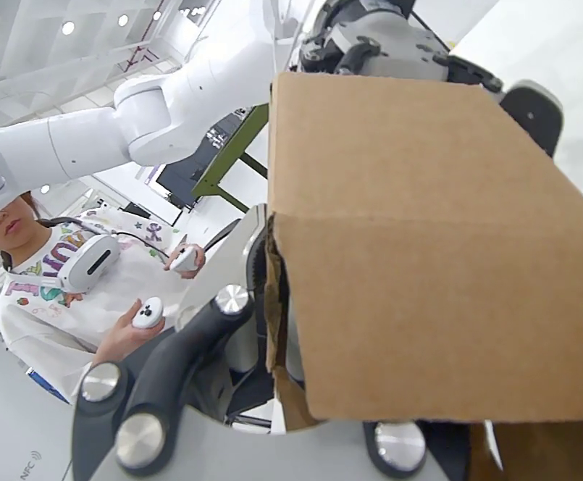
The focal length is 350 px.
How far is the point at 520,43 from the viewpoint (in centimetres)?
35.8

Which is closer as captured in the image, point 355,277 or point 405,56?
point 355,277

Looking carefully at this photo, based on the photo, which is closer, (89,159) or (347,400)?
(347,400)

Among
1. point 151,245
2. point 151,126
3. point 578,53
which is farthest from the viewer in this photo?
point 151,245

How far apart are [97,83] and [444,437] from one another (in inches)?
295.35

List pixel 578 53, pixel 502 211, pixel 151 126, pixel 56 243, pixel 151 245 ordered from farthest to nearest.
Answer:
1. pixel 151 245
2. pixel 56 243
3. pixel 151 126
4. pixel 578 53
5. pixel 502 211

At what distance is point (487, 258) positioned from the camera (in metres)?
0.075

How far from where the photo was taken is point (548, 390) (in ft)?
0.217

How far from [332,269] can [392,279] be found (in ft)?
0.042

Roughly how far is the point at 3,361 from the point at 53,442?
0.106 metres

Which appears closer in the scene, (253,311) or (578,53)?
(253,311)

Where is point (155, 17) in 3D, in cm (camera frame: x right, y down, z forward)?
(-251.6, -407.3, 578.2)

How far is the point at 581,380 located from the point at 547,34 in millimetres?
416

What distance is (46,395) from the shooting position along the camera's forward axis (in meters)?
0.425

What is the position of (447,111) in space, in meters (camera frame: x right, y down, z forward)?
(0.054, -0.045, 0.115)

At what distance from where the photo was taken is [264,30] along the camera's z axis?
29.8 centimetres

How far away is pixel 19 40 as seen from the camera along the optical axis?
4.294 meters

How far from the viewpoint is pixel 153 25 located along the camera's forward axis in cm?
584.4

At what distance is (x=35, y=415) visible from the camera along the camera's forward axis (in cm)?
38.6

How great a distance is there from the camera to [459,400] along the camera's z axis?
0.065 metres

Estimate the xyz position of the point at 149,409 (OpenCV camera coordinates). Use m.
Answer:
(-0.026, 0.031, 0.065)

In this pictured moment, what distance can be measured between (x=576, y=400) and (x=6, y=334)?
1008 millimetres

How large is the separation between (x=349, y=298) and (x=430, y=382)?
0.021 m
